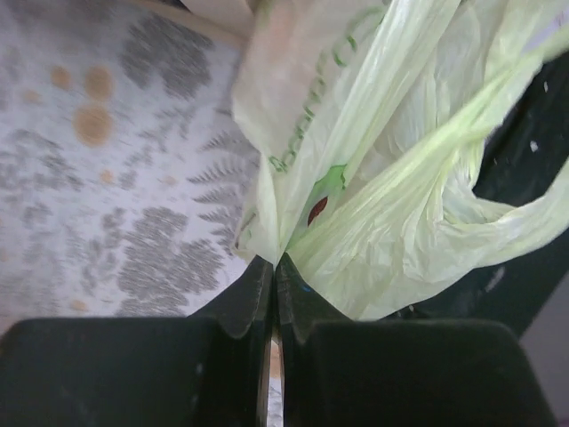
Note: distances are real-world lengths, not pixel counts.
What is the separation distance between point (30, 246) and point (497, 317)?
49.0 centimetres

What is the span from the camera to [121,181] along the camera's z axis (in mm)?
350

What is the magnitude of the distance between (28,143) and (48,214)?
0.245 ft

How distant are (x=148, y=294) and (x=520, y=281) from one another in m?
0.375

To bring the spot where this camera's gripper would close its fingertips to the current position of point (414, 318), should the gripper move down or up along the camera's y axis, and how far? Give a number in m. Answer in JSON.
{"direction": "down", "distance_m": 0.086}

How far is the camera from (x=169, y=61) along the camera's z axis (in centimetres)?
32.7

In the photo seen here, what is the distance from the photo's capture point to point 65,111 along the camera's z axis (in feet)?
1.126

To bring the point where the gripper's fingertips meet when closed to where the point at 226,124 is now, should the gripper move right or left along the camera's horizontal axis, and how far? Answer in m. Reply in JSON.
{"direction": "left", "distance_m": 0.048}

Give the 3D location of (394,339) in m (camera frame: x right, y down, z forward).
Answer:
(0.011, 0.011, 0.032)

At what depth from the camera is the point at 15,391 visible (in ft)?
0.096

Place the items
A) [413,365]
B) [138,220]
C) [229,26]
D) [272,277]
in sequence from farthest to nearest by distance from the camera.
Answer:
[138,220] > [229,26] > [272,277] > [413,365]

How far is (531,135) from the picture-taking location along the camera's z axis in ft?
1.040

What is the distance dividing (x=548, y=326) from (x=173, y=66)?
1.456 ft

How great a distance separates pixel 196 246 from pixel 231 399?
31.3 centimetres

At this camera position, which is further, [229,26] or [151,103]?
[151,103]

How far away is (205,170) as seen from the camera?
1.121 feet

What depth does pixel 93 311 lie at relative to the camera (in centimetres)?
37.7

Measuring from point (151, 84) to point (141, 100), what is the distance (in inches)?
0.68

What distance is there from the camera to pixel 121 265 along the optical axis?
36.5 cm

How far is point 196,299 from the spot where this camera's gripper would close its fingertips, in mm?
241

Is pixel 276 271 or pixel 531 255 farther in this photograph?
pixel 531 255

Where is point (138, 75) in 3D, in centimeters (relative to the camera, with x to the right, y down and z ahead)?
(-13.4, -13.6, 33.2)

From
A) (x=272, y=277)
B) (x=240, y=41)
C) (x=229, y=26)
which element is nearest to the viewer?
(x=272, y=277)

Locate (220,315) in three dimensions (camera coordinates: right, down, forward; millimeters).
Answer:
(-13, 23, 80)

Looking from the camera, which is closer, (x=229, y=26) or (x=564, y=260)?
(x=229, y=26)

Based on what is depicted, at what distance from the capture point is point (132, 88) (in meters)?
0.334

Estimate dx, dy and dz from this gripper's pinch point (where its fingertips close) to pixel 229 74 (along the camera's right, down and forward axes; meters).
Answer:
(-0.043, -0.151, 0.176)
